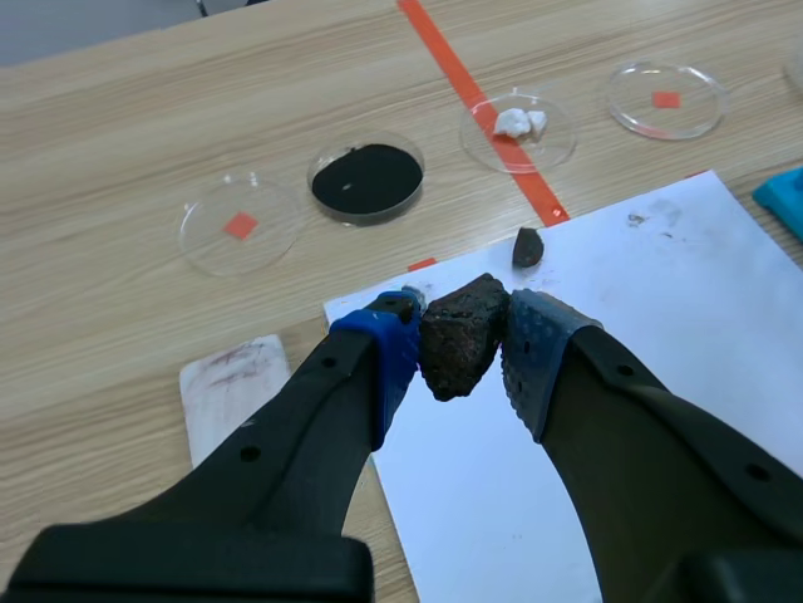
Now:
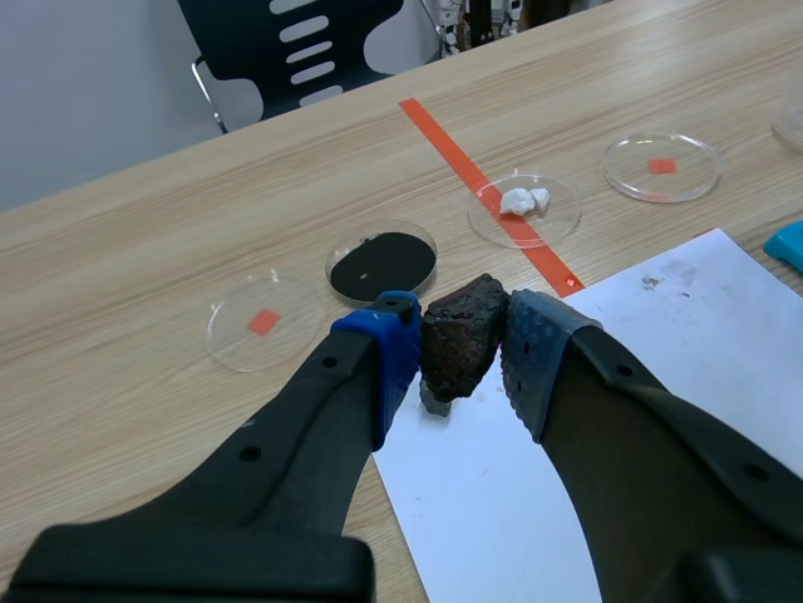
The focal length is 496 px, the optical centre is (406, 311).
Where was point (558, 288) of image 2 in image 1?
[544, 217]
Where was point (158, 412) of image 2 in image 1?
[128, 310]
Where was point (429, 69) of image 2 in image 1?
out of view
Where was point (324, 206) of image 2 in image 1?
[309, 109]
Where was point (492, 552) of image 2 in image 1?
[452, 464]
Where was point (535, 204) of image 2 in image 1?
[530, 127]
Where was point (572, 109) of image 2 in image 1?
[581, 28]
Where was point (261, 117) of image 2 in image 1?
[247, 2]
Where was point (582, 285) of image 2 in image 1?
[568, 217]
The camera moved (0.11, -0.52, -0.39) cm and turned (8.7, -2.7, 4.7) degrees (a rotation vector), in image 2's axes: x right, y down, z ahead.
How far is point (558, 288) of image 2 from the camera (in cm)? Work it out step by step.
Match in image 1: (544, 217)
Lens distortion: small
Corrected for the turn = (544, 217) rotated by (-8.7, 2.7, -4.7) degrees = (562, 281)
Disparity in y = 281 - 288 = -7 px, too small to triangulate
Depth ~ 35.4 cm
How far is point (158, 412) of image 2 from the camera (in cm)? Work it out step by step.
Match in image 1: (128, 310)
Lens distortion: small
Corrected for the turn = (128, 310) rotated by (-8.7, 2.7, -4.7) degrees = (158, 407)
Disparity in y = 407 - 412 = -5 px, too small to triangulate
Depth ~ 33.6 cm
